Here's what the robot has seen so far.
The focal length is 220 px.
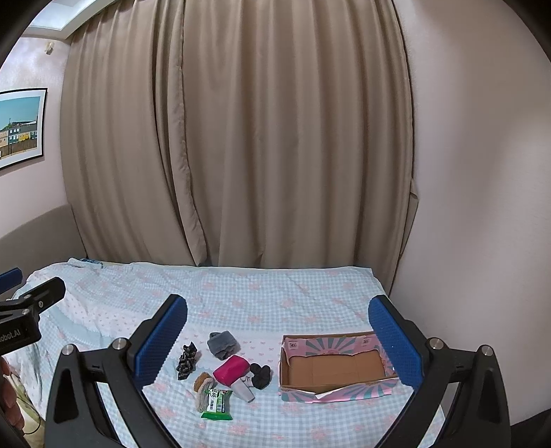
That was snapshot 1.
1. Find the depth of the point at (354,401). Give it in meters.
0.392
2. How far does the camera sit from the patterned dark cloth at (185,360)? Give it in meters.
0.510
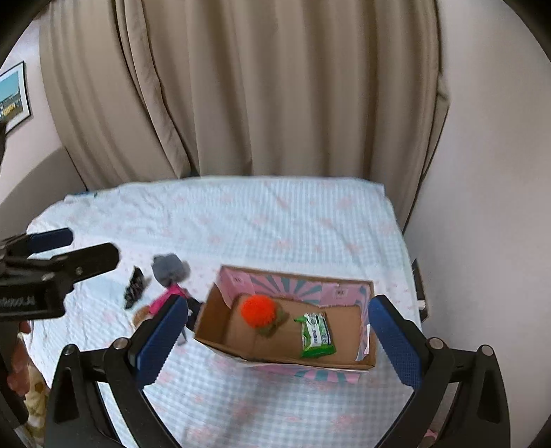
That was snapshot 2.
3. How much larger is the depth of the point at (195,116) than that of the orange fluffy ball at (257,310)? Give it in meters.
0.327
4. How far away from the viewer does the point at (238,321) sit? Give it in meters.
0.424
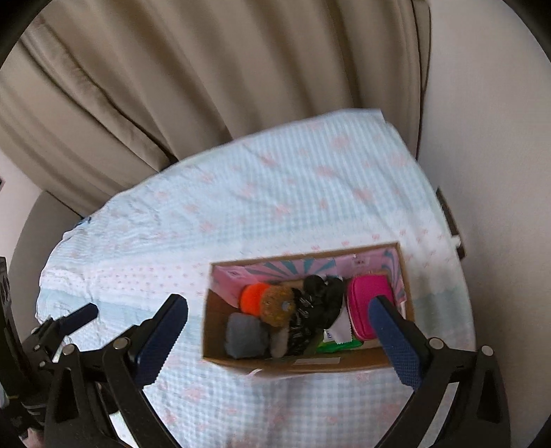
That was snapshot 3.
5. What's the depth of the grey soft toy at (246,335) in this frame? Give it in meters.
0.299
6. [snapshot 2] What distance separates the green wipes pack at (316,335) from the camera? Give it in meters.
0.345
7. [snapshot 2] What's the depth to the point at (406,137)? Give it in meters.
0.654
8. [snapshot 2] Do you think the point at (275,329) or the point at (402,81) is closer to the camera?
point at (275,329)
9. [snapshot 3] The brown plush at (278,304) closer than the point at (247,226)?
yep
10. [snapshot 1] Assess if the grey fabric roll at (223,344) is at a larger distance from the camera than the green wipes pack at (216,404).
yep
